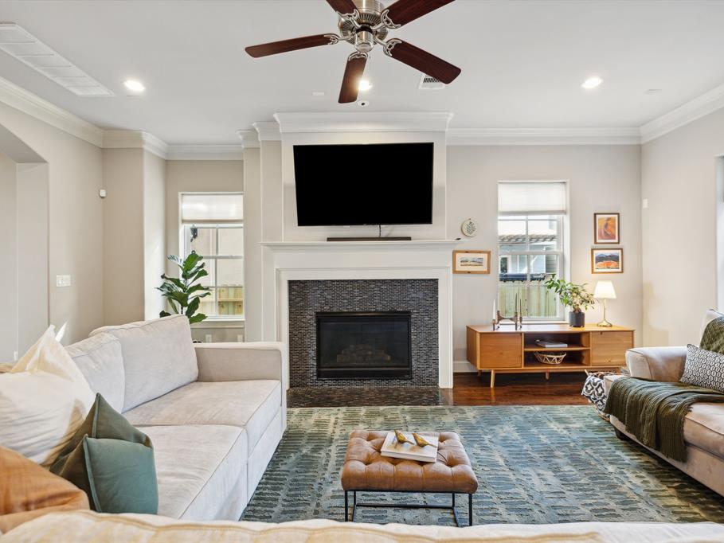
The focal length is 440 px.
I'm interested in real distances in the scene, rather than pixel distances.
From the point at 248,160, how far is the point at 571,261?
3892 millimetres

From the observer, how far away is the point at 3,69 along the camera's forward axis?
3.39 meters

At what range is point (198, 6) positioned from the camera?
2.56 meters

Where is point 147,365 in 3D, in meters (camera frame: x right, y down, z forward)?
(-1.21, 0.53, 2.49)

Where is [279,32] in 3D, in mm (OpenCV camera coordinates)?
(-542, -1573, 2873)

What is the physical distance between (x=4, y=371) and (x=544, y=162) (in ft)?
16.6

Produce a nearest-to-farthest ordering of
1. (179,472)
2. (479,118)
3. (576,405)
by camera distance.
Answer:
(179,472) → (576,405) → (479,118)

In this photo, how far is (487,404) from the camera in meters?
3.80

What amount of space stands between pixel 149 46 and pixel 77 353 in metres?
2.19

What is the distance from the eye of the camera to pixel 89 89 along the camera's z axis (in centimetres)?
376

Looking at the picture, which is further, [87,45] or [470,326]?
[470,326]

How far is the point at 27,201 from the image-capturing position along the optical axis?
4197 mm

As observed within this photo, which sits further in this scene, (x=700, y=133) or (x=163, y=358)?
(x=700, y=133)

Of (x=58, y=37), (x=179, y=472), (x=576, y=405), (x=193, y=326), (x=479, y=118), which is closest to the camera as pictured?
(x=179, y=472)

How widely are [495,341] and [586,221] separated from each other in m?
1.87

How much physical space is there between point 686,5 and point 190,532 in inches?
137

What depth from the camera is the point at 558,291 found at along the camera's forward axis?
15.7 feet

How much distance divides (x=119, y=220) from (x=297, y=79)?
2.87 meters

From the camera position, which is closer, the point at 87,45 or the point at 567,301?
the point at 87,45

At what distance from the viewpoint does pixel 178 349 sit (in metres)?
2.77

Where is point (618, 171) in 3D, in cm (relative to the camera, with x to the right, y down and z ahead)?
(295, -115, 496)

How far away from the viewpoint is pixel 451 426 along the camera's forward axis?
327 centimetres

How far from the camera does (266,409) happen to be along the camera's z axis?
2519mm
